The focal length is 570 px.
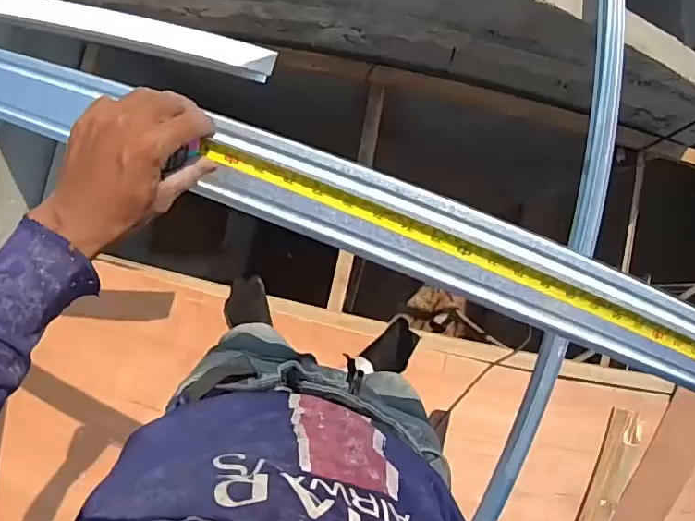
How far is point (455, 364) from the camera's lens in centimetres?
142.9

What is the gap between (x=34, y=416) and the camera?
144.1 cm

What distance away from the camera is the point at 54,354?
56.23 inches

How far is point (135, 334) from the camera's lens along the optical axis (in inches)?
56.67

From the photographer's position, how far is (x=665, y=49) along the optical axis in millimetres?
1001

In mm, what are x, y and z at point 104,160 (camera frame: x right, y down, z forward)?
(-167, -70, 364)

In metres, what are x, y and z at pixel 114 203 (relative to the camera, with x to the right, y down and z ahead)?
(-0.161, -0.039, 0.370)

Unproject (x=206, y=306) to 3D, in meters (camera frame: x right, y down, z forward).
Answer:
(-0.371, 0.124, 1.468)

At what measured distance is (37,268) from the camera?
34.5 cm

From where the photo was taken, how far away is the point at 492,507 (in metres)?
0.920

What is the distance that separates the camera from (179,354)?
4.667 feet

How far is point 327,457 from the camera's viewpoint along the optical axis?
0.396 meters
